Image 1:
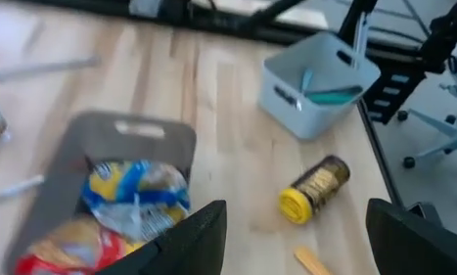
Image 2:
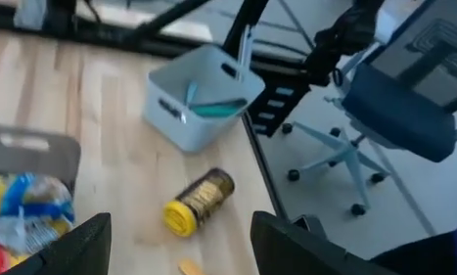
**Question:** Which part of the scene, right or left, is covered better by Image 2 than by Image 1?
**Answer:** Right

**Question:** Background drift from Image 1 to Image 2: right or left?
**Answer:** Left

